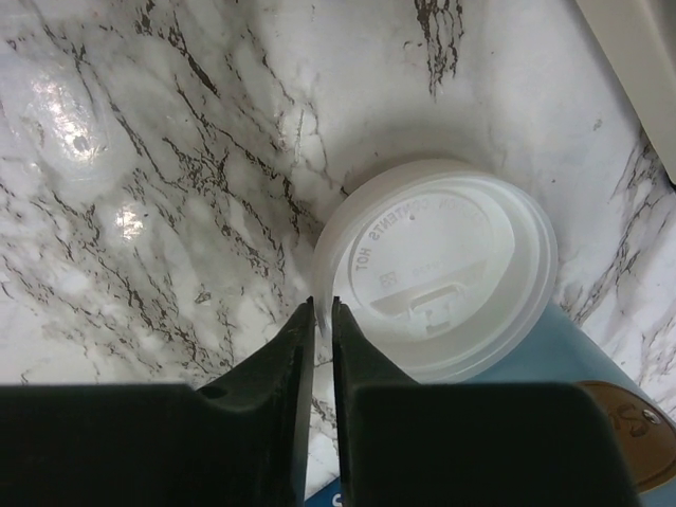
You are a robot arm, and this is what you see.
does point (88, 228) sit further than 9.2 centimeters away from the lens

yes

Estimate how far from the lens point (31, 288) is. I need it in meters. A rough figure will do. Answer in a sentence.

The camera sees point (31, 288) at a depth of 0.15 meters.

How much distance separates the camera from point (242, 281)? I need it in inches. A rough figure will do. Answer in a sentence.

In this image, the depth of point (242, 281) is roughly 7 inches.

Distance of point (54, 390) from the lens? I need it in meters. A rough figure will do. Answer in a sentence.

Point (54, 390) is at a depth of 0.03 meters.

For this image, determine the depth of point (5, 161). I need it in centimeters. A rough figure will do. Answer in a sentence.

From where the picture was taken, point (5, 161) is about 12 centimeters away.

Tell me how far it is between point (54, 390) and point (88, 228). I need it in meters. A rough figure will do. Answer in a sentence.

The direct distance between point (54, 390) and point (88, 228) works out to 0.12 meters.

